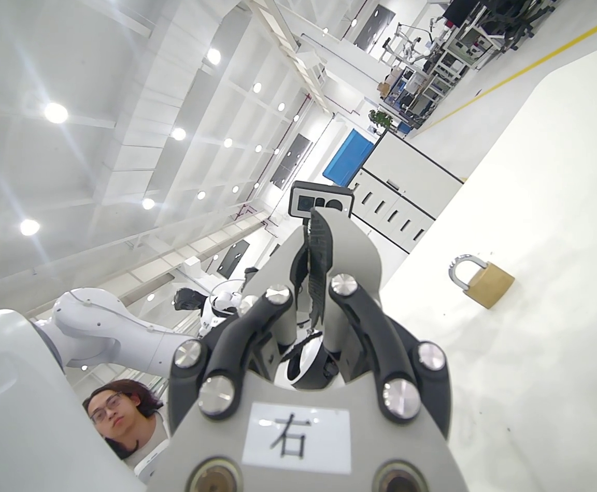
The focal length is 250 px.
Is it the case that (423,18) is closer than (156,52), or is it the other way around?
(156,52)

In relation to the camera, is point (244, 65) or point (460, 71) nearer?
point (244, 65)

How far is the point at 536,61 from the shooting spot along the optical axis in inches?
81.05

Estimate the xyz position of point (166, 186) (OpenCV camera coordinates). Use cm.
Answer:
(-226.9, -104.1, 419.1)

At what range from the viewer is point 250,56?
13.037 ft

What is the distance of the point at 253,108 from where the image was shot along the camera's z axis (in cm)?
495.2

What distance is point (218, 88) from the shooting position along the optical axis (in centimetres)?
385.8

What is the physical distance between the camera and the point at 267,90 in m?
4.97

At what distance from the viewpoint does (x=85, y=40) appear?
2149 millimetres

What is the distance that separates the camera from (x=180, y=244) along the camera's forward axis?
18.172 feet

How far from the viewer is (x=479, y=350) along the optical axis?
9.67 inches

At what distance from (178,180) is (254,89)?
231.9cm

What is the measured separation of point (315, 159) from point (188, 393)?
6.43 m

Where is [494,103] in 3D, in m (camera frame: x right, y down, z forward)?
(2.216, -1.598, 2.534)

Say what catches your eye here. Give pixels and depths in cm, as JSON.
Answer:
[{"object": "brass padlock", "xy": [487, 283], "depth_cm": 25.5}]

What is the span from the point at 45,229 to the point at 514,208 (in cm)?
440.9

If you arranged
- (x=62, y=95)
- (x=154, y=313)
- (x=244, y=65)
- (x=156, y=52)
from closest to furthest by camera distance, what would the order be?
(x=62, y=95), (x=156, y=52), (x=244, y=65), (x=154, y=313)

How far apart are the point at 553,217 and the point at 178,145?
4.55 meters
